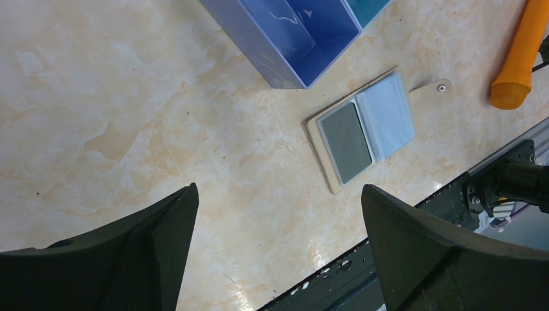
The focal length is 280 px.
How far does the blue tray at <292, 35> sit to either side of the jaws in millimetres? No need to be exact. I'd say 13mm to the right.
Advance the TCP 100mm along its approach direction: would it remain short of the blue tray at <292, 35>? Return a boolean. true
